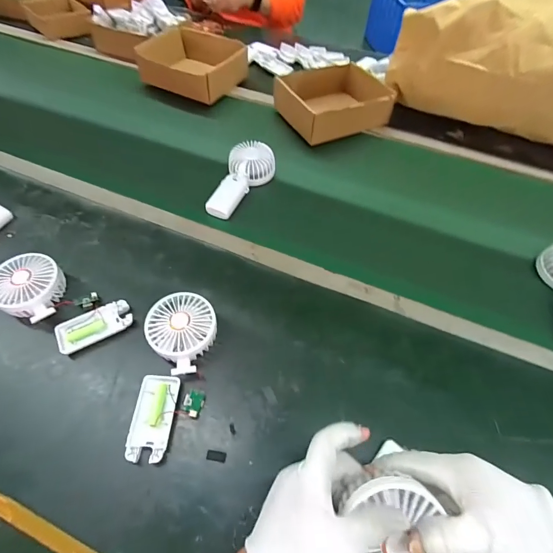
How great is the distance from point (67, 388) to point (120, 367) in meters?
0.067

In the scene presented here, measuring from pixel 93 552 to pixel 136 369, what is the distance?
19.1 centimetres

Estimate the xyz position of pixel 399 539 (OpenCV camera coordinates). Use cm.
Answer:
(9.6, 20.6, 27.4)

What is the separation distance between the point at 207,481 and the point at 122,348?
0.206m

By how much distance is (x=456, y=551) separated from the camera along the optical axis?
251 millimetres

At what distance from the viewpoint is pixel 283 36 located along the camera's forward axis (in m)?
1.183

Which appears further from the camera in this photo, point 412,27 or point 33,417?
point 412,27

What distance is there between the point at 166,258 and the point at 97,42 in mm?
739

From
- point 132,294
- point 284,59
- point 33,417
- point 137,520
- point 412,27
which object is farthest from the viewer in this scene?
point 284,59

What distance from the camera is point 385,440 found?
408 mm

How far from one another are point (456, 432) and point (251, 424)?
24.6 cm

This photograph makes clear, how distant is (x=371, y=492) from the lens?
281 mm

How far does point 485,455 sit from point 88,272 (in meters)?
0.585

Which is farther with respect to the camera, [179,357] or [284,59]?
[284,59]

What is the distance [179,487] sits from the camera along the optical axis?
0.385 metres

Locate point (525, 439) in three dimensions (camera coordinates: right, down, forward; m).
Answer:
(0.292, 0.191, 0.411)

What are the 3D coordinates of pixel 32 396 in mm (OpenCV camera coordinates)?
(-307, 151, 441)

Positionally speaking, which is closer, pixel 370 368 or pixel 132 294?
pixel 370 368

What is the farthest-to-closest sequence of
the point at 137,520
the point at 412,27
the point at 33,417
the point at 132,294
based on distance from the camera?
the point at 412,27 > the point at 132,294 > the point at 33,417 > the point at 137,520

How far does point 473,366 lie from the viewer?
1.479ft

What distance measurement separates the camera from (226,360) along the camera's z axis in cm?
46.4

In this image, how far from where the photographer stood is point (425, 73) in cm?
70.2

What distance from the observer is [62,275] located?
0.506 m
